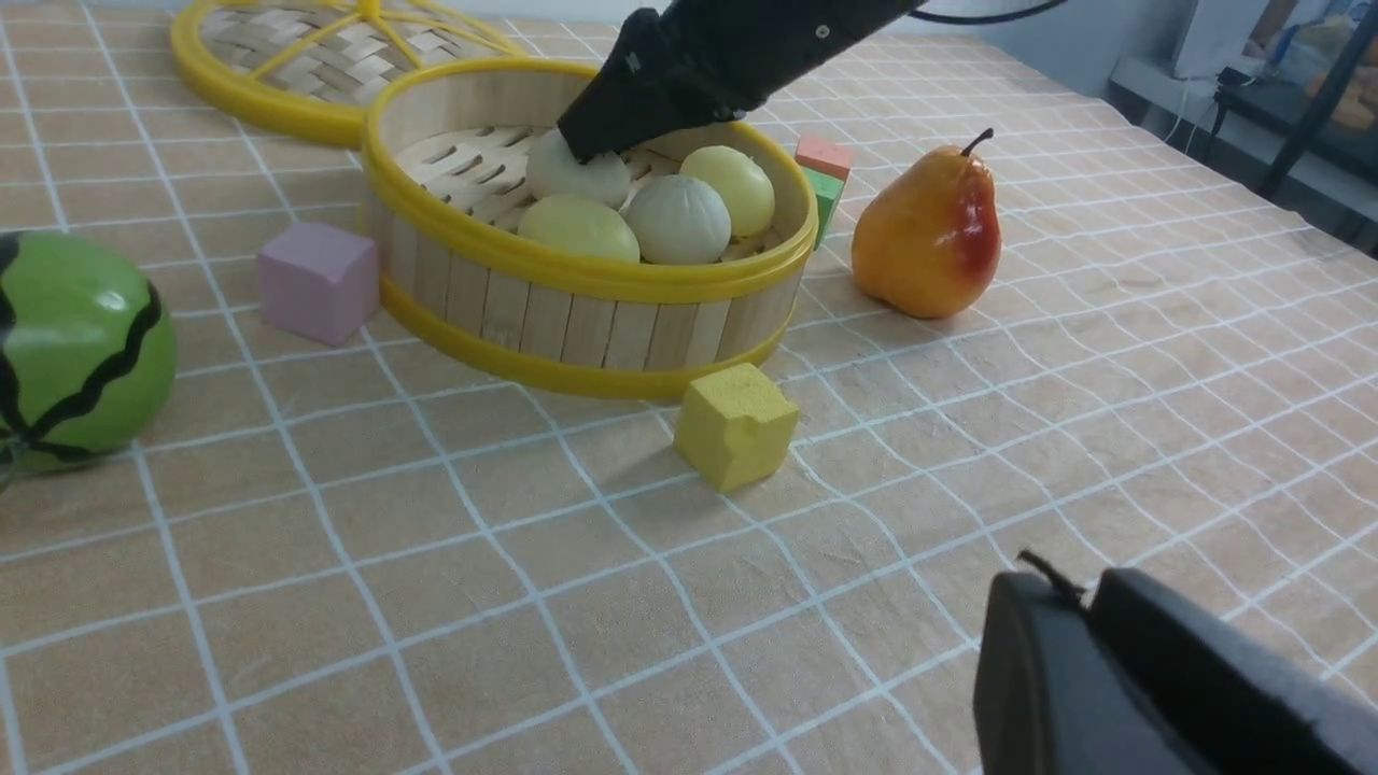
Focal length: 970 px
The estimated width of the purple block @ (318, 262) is 5.1 centimeters.
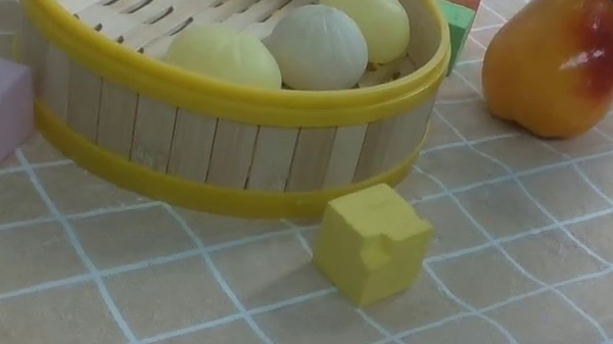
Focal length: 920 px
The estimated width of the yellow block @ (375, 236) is 5.3 centimeters.
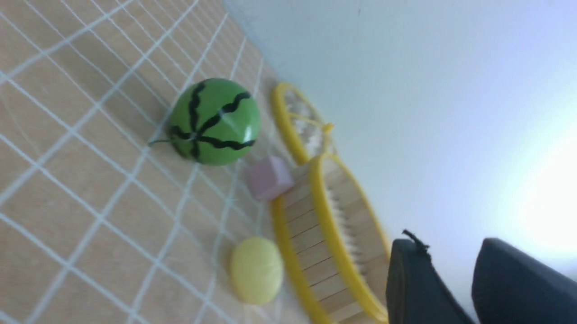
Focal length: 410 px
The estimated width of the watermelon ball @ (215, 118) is 7.3 centimeters.
